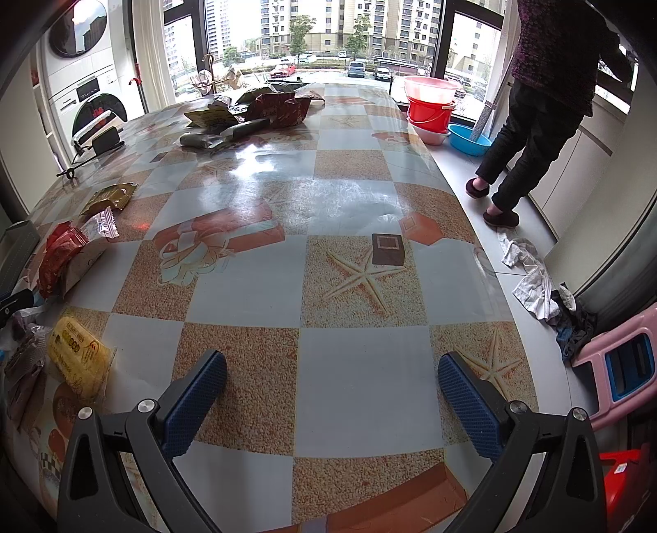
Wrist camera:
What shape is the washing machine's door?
Round
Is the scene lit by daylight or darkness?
Daylight
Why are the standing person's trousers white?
They aren't white; they're black.
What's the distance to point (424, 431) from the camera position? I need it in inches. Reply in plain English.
I'd say 3.6 in.
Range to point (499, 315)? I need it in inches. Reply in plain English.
Close to 5.0 in.
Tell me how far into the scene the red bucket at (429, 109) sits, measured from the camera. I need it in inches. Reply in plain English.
That's 48.7 in.
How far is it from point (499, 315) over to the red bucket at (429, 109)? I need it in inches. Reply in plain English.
That's roughly 64.9 in.
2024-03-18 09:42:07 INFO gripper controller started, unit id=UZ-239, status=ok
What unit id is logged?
The logged unit id is UZ-239.
